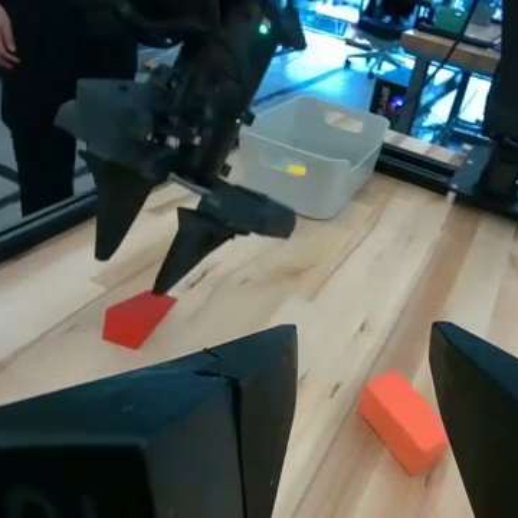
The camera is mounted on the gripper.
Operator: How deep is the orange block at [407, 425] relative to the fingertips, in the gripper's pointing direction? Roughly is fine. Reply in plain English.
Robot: The along-axis distance from the fingertips to the orange block at [407, 425] works out to 6 inches.
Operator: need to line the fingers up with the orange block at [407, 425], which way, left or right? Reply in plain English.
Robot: Measured against the claw, the orange block at [407, 425] lies right.
